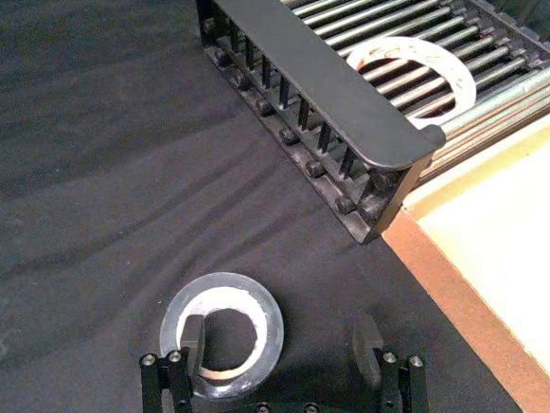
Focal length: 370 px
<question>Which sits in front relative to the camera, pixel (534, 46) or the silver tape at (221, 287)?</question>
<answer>The silver tape at (221, 287).</answer>
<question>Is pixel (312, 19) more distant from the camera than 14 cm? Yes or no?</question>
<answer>Yes.</answer>
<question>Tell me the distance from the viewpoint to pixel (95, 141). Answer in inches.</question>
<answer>10.5 in.</answer>
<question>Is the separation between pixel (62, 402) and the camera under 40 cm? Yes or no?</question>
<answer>Yes.</answer>
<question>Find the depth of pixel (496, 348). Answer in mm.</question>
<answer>180 mm.</answer>
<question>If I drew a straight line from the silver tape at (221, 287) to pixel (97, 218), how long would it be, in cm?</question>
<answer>10.4 cm.</answer>
